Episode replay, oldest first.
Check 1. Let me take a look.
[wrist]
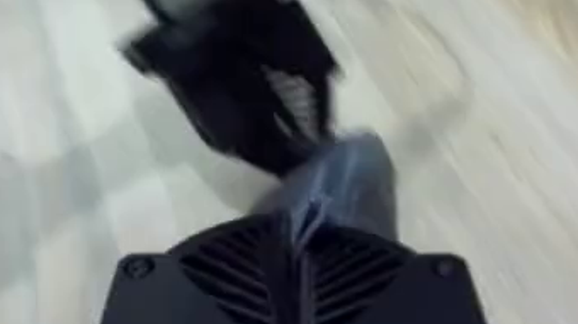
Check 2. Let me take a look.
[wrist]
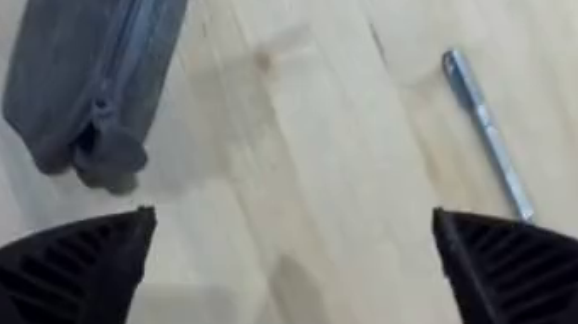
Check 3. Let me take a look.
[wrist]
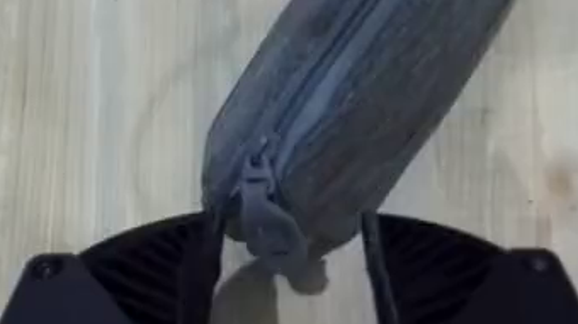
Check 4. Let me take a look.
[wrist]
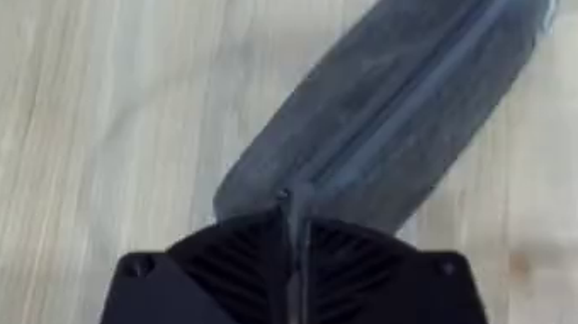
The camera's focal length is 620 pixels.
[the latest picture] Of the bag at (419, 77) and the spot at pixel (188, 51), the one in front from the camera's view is the bag at (419, 77).
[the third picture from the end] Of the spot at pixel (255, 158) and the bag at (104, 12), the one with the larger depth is the spot at pixel (255, 158).
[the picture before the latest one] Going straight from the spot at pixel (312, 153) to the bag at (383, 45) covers 4.4 centimetres.
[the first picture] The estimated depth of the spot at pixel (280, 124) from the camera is 34.2 centimetres.
